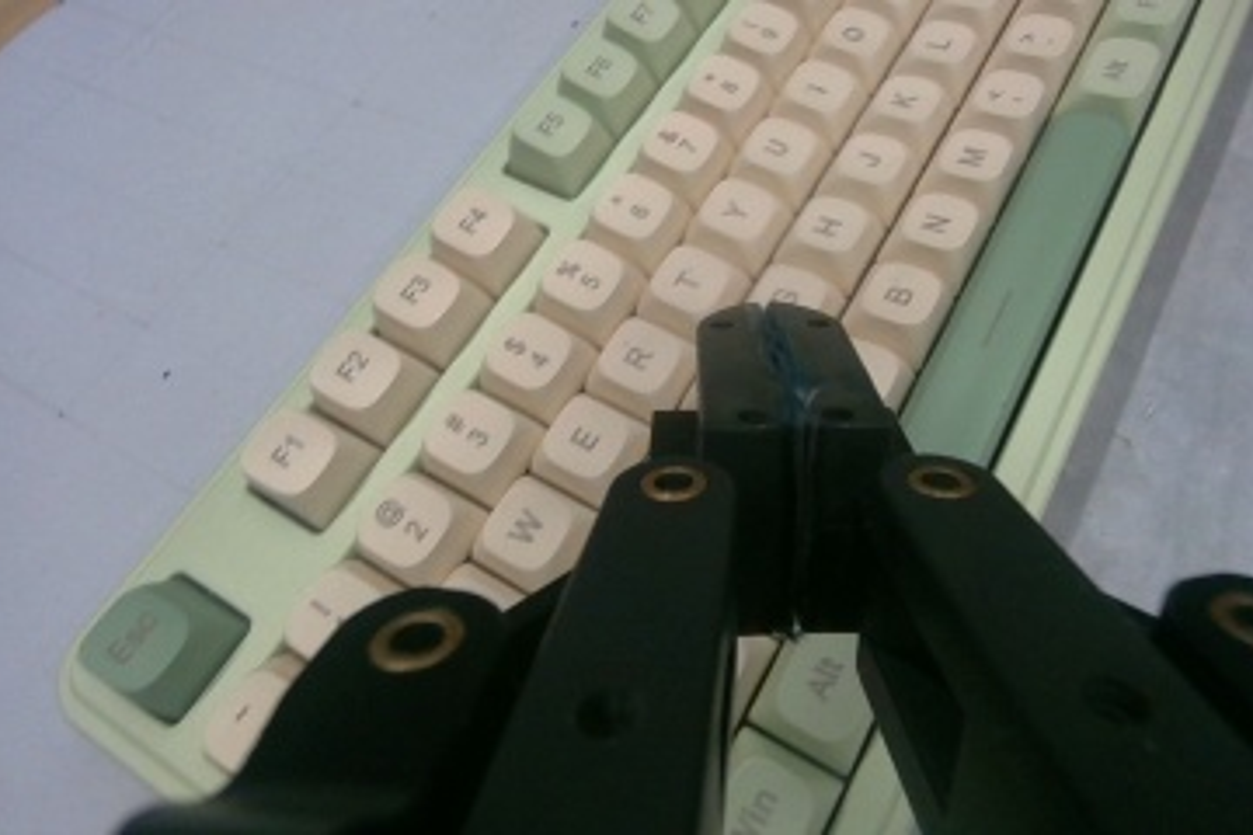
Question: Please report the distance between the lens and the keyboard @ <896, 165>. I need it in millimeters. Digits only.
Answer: 156

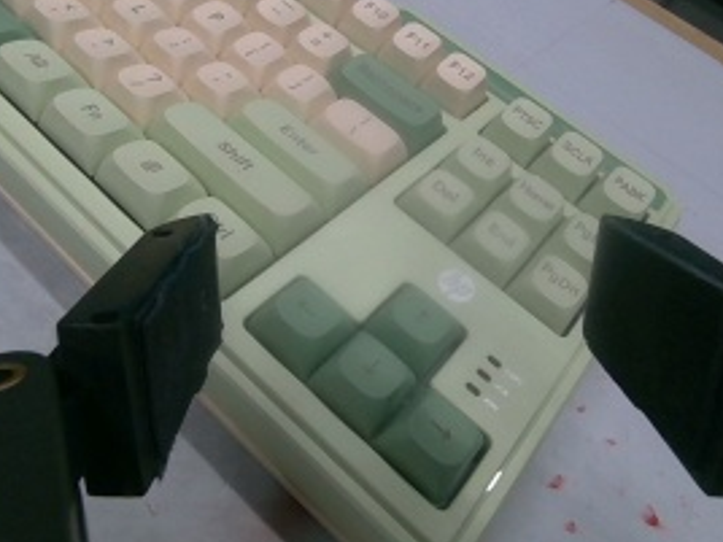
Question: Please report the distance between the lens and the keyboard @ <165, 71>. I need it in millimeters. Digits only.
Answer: 170

